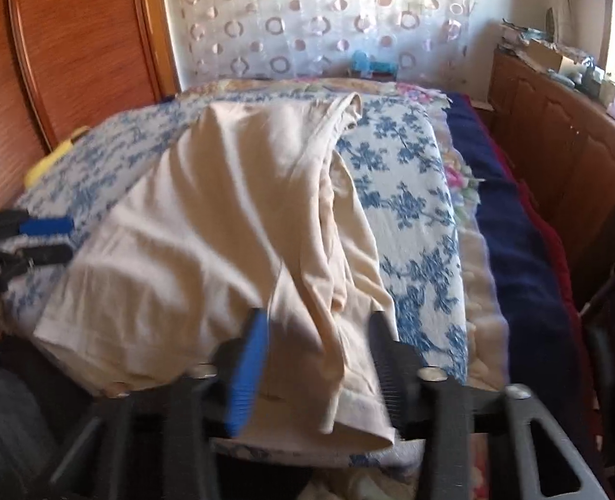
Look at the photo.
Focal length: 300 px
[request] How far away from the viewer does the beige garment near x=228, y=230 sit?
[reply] 0.210 meters
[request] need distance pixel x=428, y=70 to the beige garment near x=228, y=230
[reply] 2.120 meters
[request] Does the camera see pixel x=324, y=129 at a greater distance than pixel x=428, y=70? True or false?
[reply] false
